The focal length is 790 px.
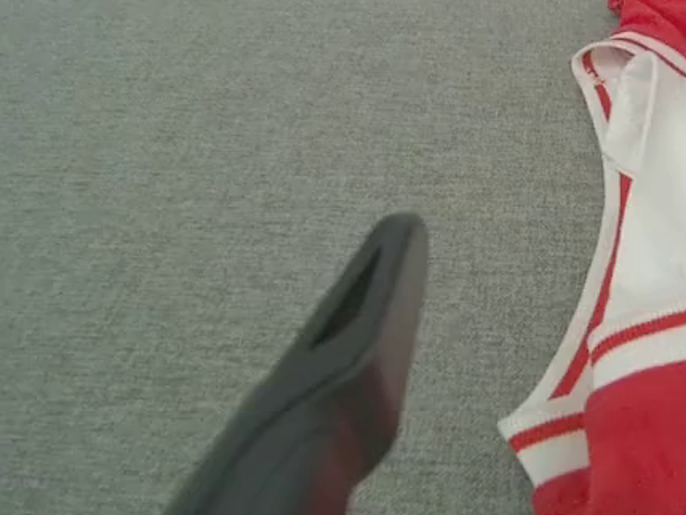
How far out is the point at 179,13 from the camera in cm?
34.8

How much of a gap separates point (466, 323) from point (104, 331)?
0.289ft

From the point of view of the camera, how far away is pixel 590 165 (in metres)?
0.233

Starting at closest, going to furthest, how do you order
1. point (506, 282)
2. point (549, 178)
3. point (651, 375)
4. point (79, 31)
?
point (651, 375) → point (506, 282) → point (549, 178) → point (79, 31)

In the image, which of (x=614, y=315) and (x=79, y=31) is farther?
(x=79, y=31)

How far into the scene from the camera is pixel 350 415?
0.275ft

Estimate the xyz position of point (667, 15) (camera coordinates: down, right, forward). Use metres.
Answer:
(-0.091, 0.119, 0.277)

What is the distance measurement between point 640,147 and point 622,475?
0.098 m

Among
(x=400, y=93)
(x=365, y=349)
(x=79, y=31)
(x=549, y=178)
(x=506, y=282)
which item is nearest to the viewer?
(x=365, y=349)

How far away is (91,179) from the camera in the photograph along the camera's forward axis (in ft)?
0.888

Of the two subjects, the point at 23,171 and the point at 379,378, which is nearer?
the point at 379,378

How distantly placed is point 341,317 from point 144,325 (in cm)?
14.1

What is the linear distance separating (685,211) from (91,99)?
0.211 meters

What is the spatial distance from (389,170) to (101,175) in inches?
3.43

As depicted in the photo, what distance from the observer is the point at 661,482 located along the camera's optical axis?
14.1 centimetres

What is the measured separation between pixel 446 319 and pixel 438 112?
89 mm

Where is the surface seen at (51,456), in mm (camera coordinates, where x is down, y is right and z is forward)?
(41, -59, 204)

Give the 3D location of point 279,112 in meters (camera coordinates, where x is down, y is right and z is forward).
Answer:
(-0.049, -0.022, 0.281)

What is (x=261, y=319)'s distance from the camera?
0.712 ft

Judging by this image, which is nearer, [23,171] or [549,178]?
[549,178]

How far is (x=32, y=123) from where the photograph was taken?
300 mm

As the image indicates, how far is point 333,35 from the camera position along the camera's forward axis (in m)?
0.316

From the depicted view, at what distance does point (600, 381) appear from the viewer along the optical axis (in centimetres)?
15.8
